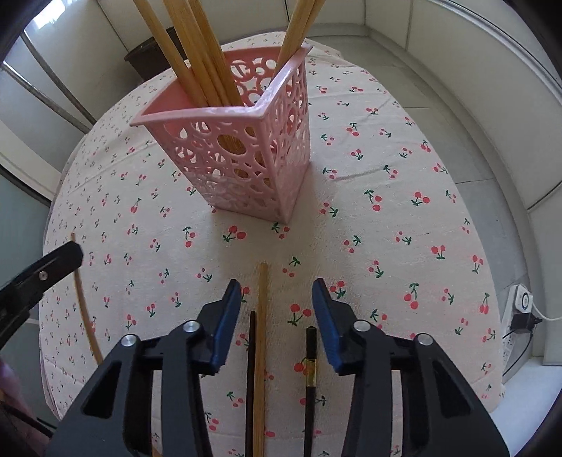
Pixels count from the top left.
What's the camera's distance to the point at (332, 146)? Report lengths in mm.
About 177 mm from the camera.

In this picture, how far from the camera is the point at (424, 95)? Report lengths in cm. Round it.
The point at (424, 95) sits about 52 cm away.

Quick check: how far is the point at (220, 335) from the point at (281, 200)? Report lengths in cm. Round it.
About 8 cm apart.

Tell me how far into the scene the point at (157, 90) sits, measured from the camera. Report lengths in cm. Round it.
Roughly 28 cm from the viewpoint.

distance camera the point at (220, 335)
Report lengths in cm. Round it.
It's roughly 8 cm from the lens.

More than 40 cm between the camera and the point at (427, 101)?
yes

